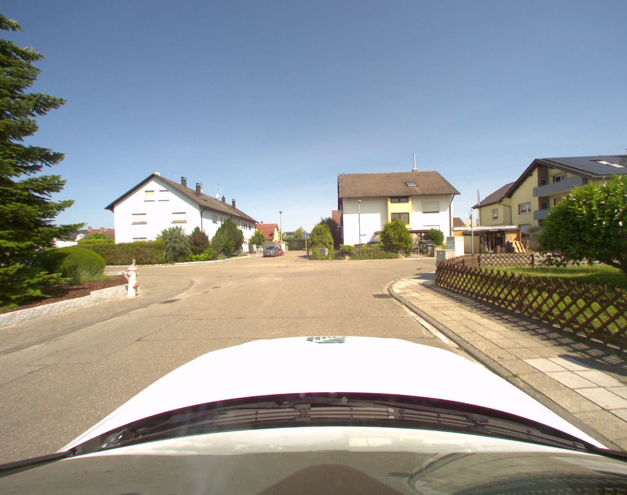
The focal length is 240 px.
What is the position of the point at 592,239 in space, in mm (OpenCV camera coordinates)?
(6274, -168, 5232)

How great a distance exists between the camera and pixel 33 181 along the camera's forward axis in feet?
19.0

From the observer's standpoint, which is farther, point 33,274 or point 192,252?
point 192,252

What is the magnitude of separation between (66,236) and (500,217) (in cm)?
4371

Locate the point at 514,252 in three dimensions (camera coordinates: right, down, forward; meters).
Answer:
(9.46, 0.21, 11.15)

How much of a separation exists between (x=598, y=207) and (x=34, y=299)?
13.8 metres

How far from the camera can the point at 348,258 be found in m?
21.8

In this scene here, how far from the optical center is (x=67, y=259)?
10.6 metres

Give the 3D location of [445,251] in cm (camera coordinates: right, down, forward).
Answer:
(472, 14, 855)

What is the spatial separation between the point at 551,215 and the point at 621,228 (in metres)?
1.49

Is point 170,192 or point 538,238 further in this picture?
point 170,192

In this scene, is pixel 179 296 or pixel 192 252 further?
pixel 192 252

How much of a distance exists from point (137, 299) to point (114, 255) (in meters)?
19.9

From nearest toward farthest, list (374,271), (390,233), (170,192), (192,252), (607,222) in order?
(607,222) → (374,271) → (390,233) → (192,252) → (170,192)

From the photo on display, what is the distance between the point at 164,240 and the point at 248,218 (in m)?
23.3

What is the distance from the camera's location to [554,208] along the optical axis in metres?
6.10

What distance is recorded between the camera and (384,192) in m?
28.1

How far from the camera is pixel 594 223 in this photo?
5068mm

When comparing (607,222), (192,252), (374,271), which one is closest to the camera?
(607,222)

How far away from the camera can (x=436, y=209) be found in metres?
27.9

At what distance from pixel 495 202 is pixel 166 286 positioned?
41.2m

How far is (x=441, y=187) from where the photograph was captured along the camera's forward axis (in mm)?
28079

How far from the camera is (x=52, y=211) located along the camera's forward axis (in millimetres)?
6675
